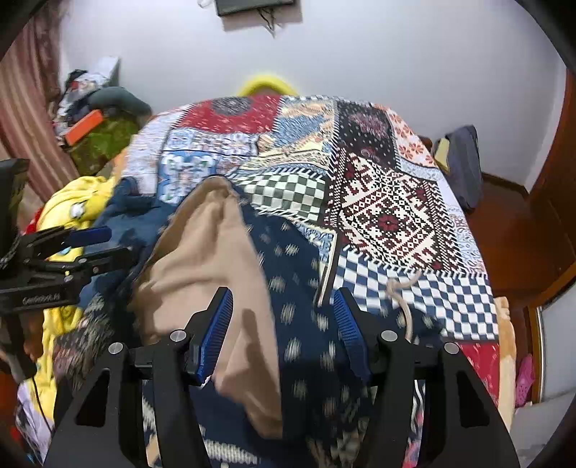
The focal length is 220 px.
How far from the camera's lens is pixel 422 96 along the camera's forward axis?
0.85m

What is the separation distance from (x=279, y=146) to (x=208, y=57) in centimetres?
102.4

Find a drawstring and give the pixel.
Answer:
[398,296]

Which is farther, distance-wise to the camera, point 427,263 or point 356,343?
point 427,263

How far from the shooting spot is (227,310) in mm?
104

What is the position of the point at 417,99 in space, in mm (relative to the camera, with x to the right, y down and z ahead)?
(754, -765, 878)

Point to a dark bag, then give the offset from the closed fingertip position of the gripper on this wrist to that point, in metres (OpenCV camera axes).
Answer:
(461,162), offset (0.982, -0.447, 0.729)

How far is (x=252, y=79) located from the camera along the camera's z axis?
0.99 m

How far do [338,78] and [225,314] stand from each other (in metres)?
1.24

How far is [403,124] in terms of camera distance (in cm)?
47.6

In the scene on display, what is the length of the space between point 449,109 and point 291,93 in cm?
93.3

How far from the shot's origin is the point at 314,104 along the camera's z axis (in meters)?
0.48

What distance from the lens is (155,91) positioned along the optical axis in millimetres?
1051

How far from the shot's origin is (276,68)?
0.93 meters

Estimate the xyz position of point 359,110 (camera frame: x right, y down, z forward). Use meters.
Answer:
(0.195, -0.314, 0.459)

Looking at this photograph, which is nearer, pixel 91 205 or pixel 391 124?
pixel 91 205

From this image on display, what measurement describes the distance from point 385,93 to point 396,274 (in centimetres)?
113.6

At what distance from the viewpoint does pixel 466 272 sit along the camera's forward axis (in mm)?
231

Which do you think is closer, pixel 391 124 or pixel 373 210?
pixel 373 210
